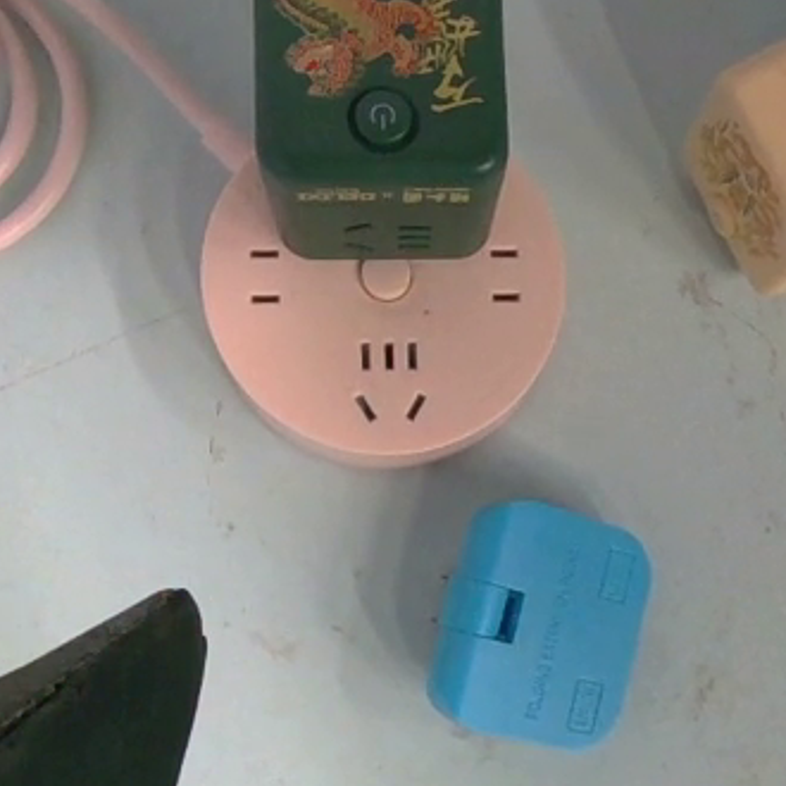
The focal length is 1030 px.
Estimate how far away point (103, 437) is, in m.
0.297
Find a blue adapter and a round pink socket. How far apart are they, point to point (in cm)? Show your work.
Blue adapter: pixel (549, 589), depth ≈ 28.4 cm
Round pink socket: pixel (387, 356), depth ≈ 28.5 cm
Gap in the image plane ≈ 7.9 cm
Depth gap = 28.5 - 28.4 = 0.1 cm
Straight-line distance = sqrt(gap in the image plane^2 + depth gap^2) = sqrt(7.9^2 + 0.1^2) = 7.9 cm
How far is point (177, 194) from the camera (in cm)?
30.7
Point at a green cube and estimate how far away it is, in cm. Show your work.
Location: (379, 17)
Edges: (256, 103), (506, 103)
Size in the image = 506 - 256 = 250 px
Physical size ≈ 5.6 cm
Depth = focal length * physical size / size in the image = 1030 * 5.6 / 250 = 23.1 cm
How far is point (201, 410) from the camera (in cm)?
30.2
